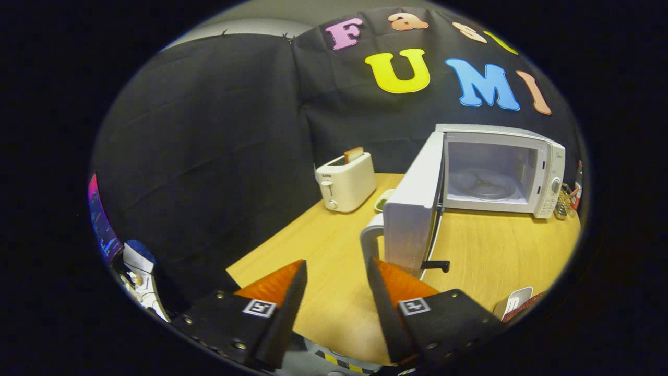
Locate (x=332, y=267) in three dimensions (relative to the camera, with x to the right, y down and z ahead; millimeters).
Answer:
(-14, 177, 334)

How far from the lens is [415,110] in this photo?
64.0 centimetres

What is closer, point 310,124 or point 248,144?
point 248,144

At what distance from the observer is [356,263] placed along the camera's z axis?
1.086ft

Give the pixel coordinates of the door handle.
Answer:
(369, 237)

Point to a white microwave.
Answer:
[548, 172]

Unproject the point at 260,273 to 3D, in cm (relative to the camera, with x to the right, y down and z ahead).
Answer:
(-18.7, 21.5, 33.7)

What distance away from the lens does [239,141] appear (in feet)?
2.060

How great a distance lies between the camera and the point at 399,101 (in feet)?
2.138

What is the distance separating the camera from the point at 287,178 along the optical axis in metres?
0.851

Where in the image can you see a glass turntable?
[482,187]

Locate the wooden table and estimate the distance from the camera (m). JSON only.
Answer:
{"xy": [334, 245], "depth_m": 0.404}

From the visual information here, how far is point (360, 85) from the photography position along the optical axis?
0.690 meters

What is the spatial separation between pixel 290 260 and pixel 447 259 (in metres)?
0.352

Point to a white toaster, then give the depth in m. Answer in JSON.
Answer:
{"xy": [345, 183], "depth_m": 0.483}

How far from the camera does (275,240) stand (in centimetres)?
46.4

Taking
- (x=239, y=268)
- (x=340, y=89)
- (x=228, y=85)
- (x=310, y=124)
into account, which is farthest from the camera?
(x=310, y=124)

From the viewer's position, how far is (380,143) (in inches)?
31.46

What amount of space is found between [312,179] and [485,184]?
85.6cm

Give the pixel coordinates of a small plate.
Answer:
(383, 199)

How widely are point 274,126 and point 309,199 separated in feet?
1.671

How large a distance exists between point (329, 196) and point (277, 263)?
0.895 ft

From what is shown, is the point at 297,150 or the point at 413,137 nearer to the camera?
the point at 413,137
